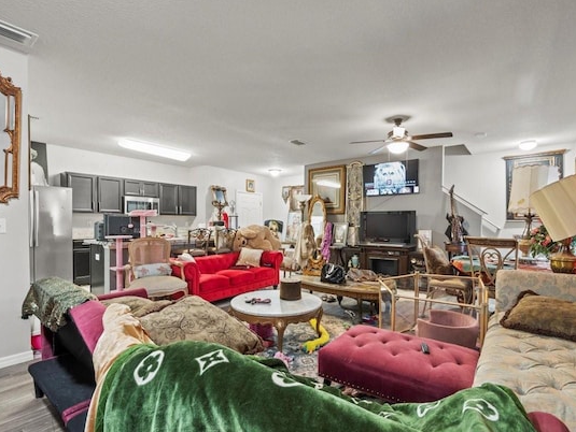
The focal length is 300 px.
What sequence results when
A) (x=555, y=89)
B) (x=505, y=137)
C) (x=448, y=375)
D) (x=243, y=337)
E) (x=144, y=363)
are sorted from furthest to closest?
(x=505, y=137) > (x=555, y=89) > (x=243, y=337) > (x=448, y=375) > (x=144, y=363)

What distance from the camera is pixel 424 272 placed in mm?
5060

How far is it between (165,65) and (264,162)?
4484 mm

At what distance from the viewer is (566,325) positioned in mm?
1719

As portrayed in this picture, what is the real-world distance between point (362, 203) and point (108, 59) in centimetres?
497

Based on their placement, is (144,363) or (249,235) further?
(249,235)

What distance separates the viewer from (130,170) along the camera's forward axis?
6632 millimetres

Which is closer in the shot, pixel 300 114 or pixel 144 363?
pixel 144 363

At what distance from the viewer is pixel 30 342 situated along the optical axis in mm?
2635

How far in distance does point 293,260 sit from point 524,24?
415 cm

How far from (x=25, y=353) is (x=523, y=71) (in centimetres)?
486

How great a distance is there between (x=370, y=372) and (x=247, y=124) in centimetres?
348

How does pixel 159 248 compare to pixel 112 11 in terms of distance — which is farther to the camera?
pixel 159 248

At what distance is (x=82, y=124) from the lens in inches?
171

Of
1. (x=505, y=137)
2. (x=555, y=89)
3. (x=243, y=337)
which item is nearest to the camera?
(x=243, y=337)

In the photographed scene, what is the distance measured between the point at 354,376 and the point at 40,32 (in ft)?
10.4

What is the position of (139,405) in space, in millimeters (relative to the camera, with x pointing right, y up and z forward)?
(-298, -383, 618)

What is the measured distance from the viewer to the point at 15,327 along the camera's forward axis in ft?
8.27

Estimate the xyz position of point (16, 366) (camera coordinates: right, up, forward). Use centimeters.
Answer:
(-214, -120, 246)

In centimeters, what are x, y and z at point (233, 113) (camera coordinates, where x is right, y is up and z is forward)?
(-68, 128, 381)

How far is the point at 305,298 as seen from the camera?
3077 millimetres

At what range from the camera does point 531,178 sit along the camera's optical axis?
3.36 metres

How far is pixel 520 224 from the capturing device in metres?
5.49
